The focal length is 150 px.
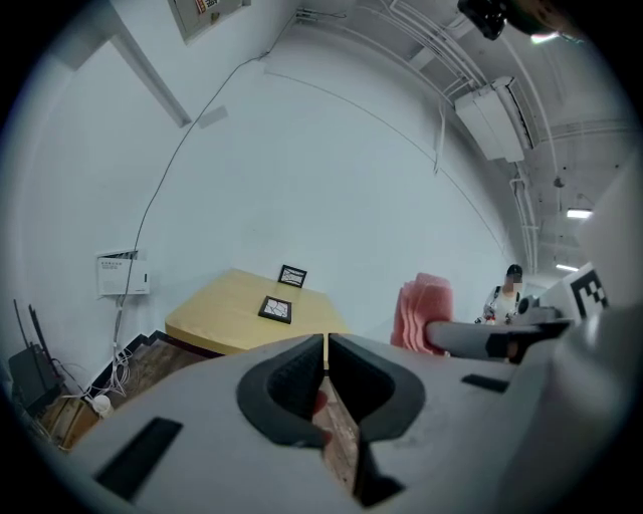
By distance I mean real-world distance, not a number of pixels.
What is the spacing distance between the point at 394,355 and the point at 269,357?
0.07 metres

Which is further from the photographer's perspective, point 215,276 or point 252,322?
point 215,276

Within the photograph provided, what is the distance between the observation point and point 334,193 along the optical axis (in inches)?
35.15

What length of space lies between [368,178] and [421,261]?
31.07 inches

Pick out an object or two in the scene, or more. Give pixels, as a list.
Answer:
- air conditioner [489,120]

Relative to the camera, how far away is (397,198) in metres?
1.00

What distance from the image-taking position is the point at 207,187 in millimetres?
713

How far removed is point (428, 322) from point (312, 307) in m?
0.61

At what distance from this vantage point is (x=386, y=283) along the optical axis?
3.482 ft

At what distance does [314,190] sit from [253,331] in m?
0.80

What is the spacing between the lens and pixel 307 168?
0.84 meters

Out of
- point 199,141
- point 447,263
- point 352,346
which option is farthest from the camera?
point 447,263

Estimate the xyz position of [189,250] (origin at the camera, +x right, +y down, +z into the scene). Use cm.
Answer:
(-78.4, -4.1, 72.9)

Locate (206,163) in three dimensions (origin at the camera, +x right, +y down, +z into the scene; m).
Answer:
(-0.689, -0.564, 0.688)

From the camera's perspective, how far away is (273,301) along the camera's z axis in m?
0.58

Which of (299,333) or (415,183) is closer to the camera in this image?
(299,333)

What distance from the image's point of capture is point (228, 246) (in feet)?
2.59

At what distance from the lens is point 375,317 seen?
3.530 feet
